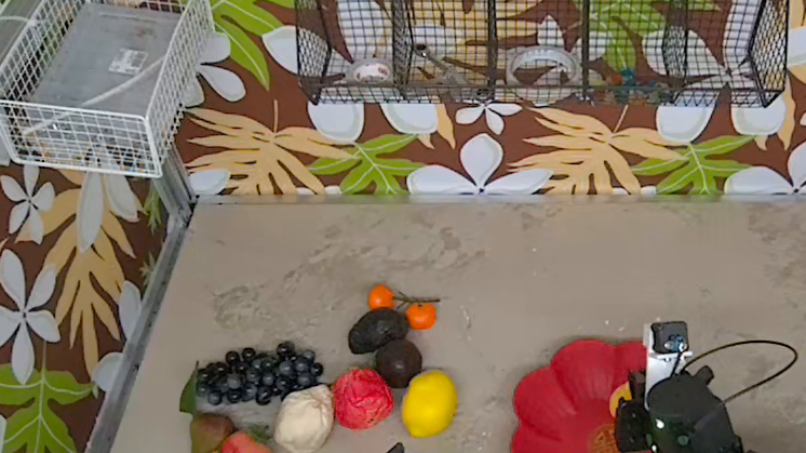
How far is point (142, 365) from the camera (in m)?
1.051
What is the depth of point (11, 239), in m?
0.851
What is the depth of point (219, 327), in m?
1.078
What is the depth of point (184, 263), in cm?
115.6
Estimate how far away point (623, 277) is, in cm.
114.0
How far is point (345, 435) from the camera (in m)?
0.976
